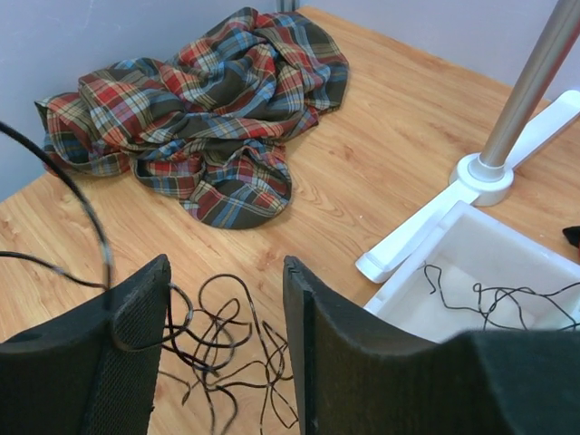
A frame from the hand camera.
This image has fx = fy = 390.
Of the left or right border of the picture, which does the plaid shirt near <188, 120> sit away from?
right
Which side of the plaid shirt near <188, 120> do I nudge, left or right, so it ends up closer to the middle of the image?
left
